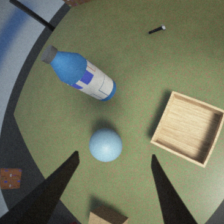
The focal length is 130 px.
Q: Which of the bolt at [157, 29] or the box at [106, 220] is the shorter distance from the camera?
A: the box
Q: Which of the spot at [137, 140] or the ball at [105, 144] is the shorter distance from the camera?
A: the ball at [105, 144]
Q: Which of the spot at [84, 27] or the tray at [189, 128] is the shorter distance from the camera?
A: the tray at [189, 128]
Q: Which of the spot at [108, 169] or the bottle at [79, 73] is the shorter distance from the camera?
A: the bottle at [79, 73]
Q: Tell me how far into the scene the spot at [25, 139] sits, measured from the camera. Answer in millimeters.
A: about 542 millimeters
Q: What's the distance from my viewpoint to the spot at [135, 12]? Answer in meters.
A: about 0.355 meters
